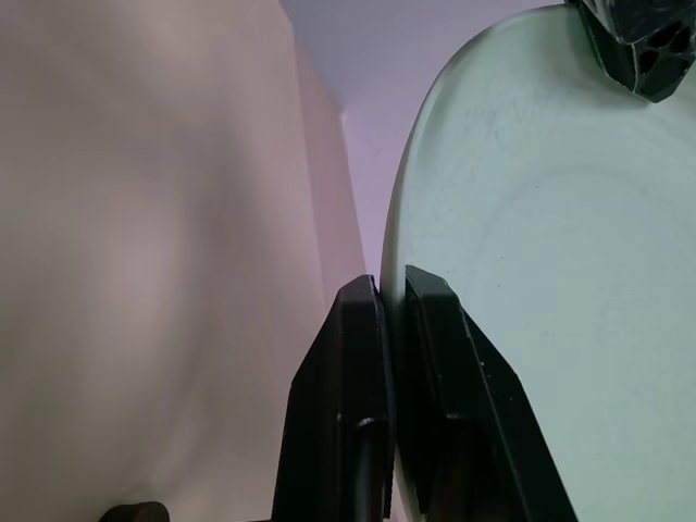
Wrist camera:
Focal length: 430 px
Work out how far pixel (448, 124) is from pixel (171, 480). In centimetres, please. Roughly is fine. roughly 20 cm
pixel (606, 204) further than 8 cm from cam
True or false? true
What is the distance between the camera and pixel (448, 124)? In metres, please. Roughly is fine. roughly 0.11 m
